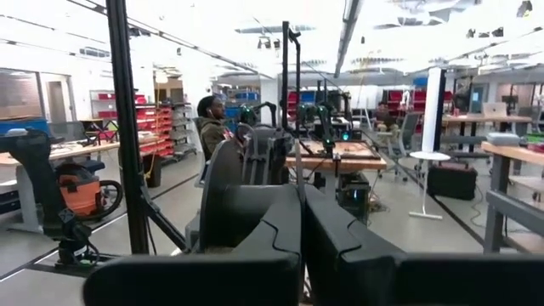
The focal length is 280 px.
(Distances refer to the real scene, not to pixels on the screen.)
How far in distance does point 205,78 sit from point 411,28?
4105mm

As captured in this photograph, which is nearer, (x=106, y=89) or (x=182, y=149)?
(x=106, y=89)

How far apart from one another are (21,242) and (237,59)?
4423mm

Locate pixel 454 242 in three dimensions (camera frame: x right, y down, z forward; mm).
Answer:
(1715, 855, 2539)

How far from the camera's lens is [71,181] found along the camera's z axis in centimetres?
284.8

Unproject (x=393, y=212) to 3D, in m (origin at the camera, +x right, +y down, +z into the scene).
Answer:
(1.477, 0.729, 3.274)

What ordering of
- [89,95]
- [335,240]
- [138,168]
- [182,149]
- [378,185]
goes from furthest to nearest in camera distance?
1. [182,149]
2. [89,95]
3. [378,185]
4. [138,168]
5. [335,240]

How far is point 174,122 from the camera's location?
5809mm

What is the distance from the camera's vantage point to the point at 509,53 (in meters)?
4.716

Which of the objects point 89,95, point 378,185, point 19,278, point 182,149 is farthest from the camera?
point 182,149

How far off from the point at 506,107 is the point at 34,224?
6.844 metres

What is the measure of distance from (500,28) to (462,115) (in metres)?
1.550

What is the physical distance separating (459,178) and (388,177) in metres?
1.190

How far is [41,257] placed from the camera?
2.323m

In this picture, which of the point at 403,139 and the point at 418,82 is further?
the point at 418,82

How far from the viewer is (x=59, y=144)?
3133 mm

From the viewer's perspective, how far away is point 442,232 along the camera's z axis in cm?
273.3

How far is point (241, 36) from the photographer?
5.490 m

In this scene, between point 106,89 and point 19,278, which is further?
point 106,89

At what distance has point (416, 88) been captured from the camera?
507.9 cm

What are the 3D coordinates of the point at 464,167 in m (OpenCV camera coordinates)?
(2.660, 0.230, 3.732)

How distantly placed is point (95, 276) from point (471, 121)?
5749mm

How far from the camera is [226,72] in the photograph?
18.751 feet
